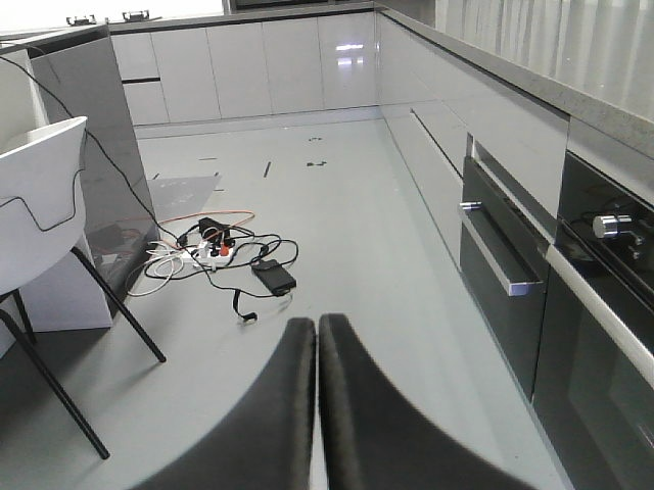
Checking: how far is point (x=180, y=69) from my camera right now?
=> ~3.64m
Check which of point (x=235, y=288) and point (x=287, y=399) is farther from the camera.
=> Point (x=235, y=288)
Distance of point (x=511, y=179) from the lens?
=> ~1.11m
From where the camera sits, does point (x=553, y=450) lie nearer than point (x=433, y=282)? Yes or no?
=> Yes
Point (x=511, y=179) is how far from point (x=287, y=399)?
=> ~1.12m
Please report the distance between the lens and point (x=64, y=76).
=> ~1.53m
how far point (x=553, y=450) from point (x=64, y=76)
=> ~1.63m
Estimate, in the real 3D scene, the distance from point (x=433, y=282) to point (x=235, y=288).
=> ~0.72m
